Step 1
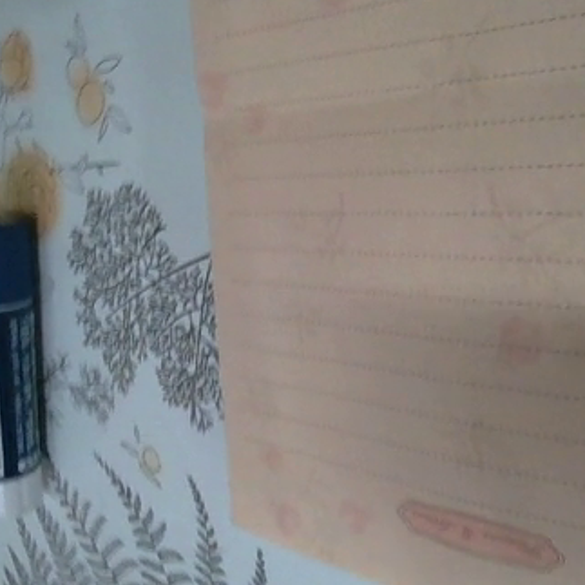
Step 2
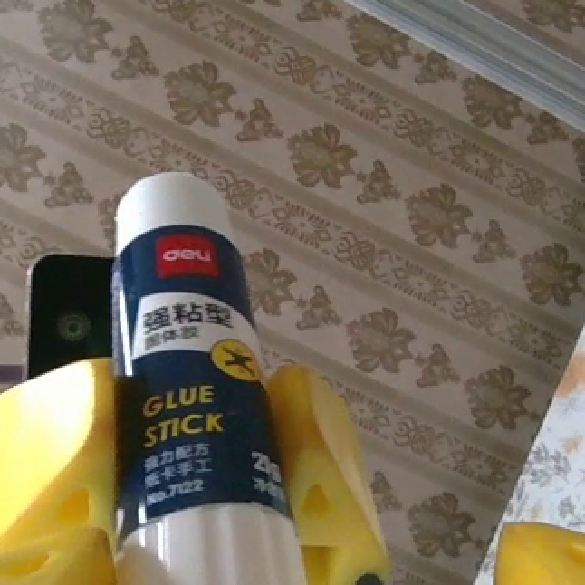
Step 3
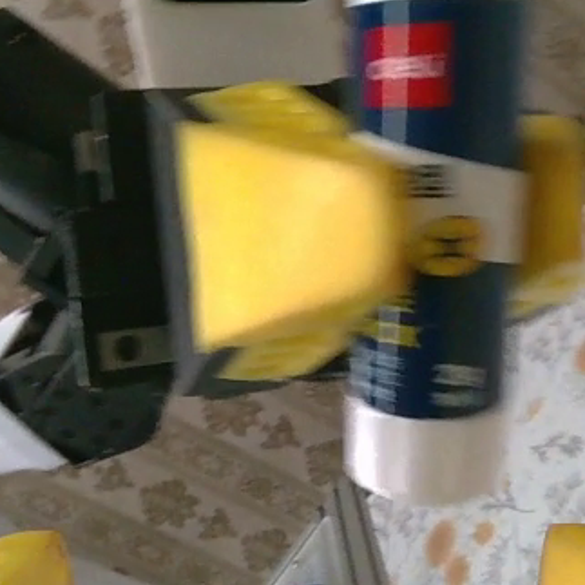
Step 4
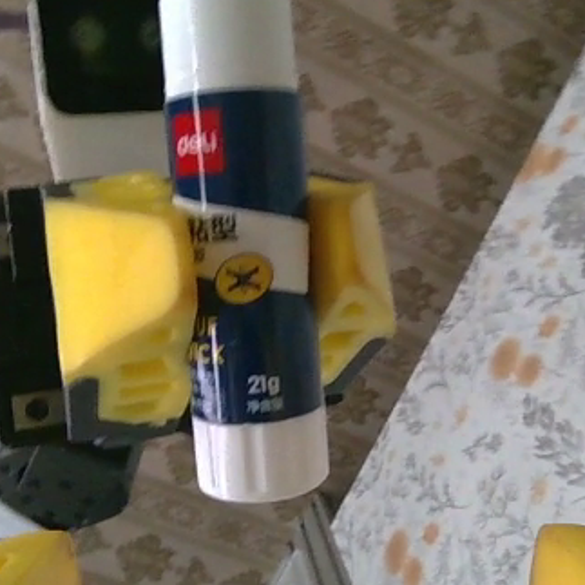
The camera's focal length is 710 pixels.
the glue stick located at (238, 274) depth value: 0.119 m
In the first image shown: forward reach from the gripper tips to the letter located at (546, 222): 0.046 m
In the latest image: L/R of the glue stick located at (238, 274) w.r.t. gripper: Left
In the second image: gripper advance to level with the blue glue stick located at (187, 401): 0.014 m
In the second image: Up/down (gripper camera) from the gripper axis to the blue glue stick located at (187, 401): Up
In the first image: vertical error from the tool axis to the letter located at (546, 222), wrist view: Up 0.031 m
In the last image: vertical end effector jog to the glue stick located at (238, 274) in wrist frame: Up 0.024 m
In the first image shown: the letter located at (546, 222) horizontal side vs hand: Right
